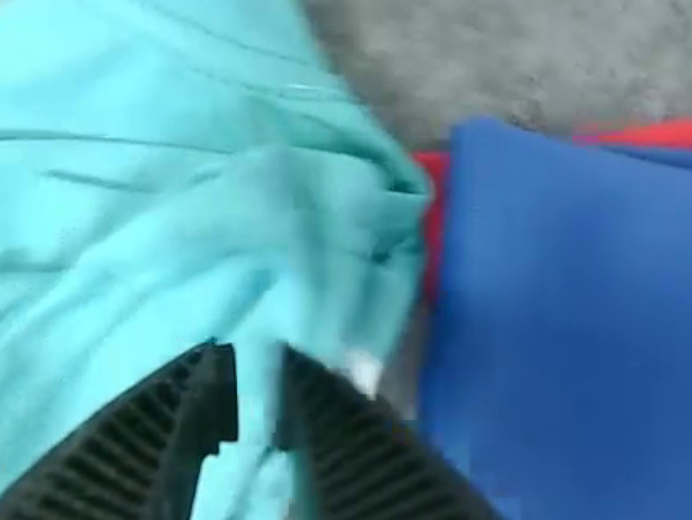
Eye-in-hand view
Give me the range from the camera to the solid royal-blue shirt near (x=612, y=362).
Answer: about 16.7 centimeters
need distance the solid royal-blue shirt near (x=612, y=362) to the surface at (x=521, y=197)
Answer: about 4.1 centimeters
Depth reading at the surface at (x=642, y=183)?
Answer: about 16.2 centimeters
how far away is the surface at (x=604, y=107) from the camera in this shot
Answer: about 18.1 centimeters
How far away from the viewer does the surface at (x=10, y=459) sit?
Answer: about 17.2 centimeters
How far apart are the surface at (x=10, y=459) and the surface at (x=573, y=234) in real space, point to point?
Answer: about 14.1 centimeters
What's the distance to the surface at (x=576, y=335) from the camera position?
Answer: about 16.8 centimeters
